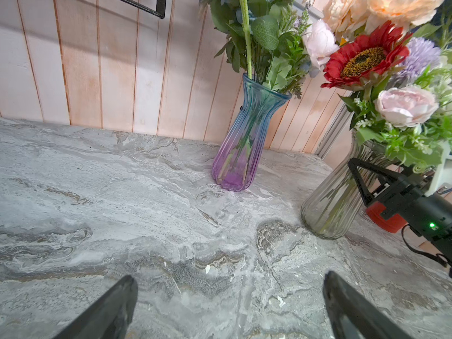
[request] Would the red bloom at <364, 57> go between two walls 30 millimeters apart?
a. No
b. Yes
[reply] a
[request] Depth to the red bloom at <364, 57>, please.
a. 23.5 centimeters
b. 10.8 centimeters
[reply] a
